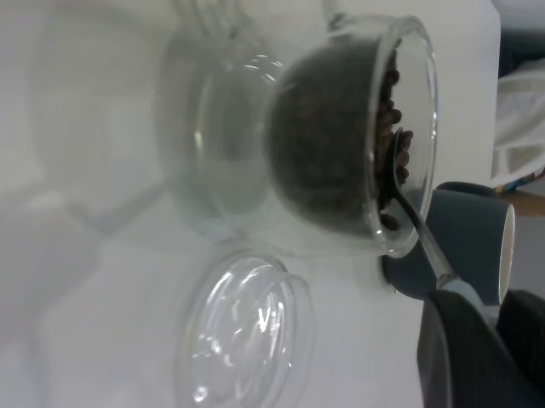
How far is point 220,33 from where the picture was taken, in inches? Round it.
Its depth is about 9 in.
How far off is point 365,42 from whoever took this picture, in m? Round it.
Around 0.18 m.
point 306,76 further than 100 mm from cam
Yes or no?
yes
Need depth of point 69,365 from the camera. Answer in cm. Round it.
Estimated at 17 cm.
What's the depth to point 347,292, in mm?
Around 371 mm.
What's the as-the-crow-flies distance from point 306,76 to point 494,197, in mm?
Around 312 mm, point to point.
